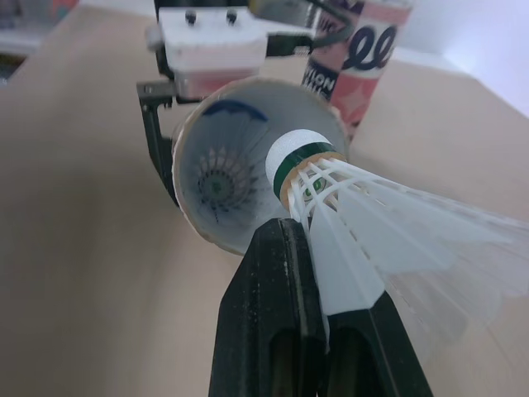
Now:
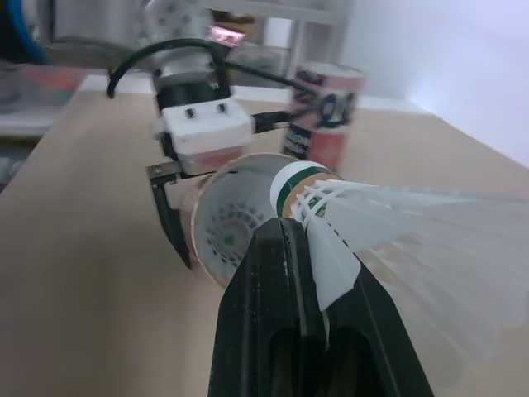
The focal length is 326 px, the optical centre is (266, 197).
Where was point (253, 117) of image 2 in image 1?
[267, 35]
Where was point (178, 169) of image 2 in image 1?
[173, 91]
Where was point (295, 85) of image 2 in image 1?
[327, 9]
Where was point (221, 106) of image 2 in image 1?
[231, 16]
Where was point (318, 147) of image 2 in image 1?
[342, 92]
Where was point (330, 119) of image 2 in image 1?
[361, 59]
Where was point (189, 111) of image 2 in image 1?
[189, 17]
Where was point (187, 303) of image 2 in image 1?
[171, 249]
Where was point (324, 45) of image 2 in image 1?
out of view
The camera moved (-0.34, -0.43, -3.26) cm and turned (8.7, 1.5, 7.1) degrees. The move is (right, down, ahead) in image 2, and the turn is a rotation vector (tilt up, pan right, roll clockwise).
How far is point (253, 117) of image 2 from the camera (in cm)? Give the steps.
In image 1: (267, 35)
Lens distortion: small
Corrected for the turn = (267, 35) rotated by (-8.7, -1.5, -7.1) degrees = (243, 94)
Parallax in y = 94 - 117 = -23 px
Pixels from centre = 94 - 197 = -103 px
Depth = (focal length · move down - pixels from centre · move ahead) / parallax = (326 · (-0.43) - (-103) · (-3.26)) / (-23) = (-140.18 - 335.78) / (-23) = -475.96 / (-23) = 20.7 cm
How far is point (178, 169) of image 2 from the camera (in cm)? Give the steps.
In image 1: (173, 91)
Lens distortion: small
Corrected for the turn = (173, 91) rotated by (-8.7, -1.5, -7.1) degrees = (158, 155)
Parallax in x = 158 - 178 = -20 px
Pixels from centre = 158 - 266 = -108 px
Depth = (focal length · move right - pixels from centre · move ahead) / parallax = (326 · (-0.34) - (-108) · (-3.26)) / (-20) = (-110.84 - 352.08) / (-20) = -462.92 / (-20) = 23.1 cm
